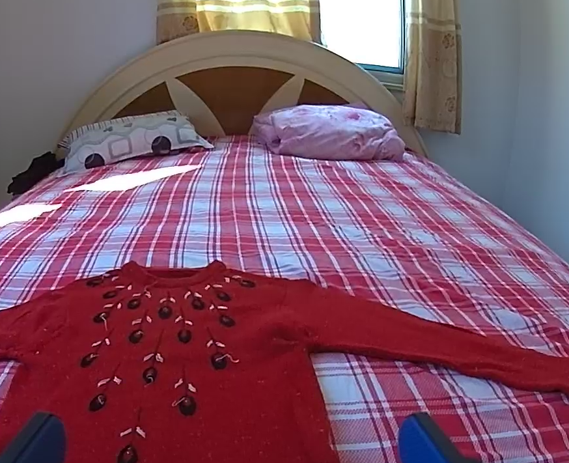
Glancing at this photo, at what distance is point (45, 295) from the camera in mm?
521

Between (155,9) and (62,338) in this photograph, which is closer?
(62,338)

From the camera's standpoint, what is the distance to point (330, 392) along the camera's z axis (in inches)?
14.77

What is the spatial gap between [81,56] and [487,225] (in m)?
1.91

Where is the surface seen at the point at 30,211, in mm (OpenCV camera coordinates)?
(-678, -79, 926)

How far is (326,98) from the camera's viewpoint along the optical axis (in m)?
1.82

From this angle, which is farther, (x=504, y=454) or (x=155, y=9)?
(x=155, y=9)

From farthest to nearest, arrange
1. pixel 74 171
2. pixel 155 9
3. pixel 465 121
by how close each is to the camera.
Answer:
pixel 465 121, pixel 155 9, pixel 74 171

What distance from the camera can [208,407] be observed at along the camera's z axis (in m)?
0.34

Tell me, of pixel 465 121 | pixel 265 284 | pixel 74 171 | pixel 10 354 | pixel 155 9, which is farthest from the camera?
pixel 465 121

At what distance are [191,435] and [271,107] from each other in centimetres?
170.3

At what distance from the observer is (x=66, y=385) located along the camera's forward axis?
35.0cm

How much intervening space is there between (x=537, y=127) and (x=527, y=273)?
153.6 cm

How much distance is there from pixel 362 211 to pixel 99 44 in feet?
5.24

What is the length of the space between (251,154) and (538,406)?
125.9 cm

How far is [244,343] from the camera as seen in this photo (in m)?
0.44

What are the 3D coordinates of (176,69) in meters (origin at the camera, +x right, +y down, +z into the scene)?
(-0.475, -0.781, 1.727)

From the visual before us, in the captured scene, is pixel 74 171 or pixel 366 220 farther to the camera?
pixel 74 171

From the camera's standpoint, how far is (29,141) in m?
1.80

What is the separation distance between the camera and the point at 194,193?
3.350 feet

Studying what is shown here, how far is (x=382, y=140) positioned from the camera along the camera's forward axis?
151.9 centimetres

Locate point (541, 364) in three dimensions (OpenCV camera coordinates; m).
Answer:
(0.334, 0.147, 0.409)

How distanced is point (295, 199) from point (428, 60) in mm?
1252
